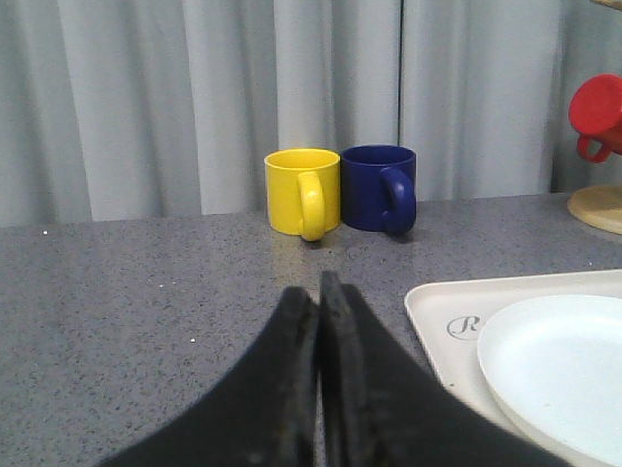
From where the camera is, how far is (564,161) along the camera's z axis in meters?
0.73

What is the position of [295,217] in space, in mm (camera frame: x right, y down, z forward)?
(-17, -18, 623)

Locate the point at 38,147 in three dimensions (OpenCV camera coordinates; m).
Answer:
(-0.344, -0.109, 0.696)

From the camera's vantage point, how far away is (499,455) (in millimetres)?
62

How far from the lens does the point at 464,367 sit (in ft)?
1.32

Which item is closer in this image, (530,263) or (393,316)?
(393,316)

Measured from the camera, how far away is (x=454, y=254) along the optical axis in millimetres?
571

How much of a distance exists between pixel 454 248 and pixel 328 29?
0.970ft

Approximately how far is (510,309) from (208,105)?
1.358ft

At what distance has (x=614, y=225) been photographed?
0.60 metres

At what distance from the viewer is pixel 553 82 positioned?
658 mm

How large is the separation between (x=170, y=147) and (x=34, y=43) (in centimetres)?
19.3

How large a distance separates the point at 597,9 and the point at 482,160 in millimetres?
220

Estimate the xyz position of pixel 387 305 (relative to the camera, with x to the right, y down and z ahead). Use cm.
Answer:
(6.7, 6.2, 48.4)

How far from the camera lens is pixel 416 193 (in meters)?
0.71

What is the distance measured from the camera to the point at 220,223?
68.3 centimetres

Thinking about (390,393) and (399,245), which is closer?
(390,393)

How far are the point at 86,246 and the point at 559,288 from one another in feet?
1.63

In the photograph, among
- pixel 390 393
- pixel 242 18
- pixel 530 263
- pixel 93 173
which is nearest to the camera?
pixel 390 393

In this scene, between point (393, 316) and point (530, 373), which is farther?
point (393, 316)

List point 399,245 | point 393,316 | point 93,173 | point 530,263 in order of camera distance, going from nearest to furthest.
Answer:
point 393,316
point 530,263
point 399,245
point 93,173

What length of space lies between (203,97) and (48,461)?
428 mm

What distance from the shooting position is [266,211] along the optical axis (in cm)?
71.3
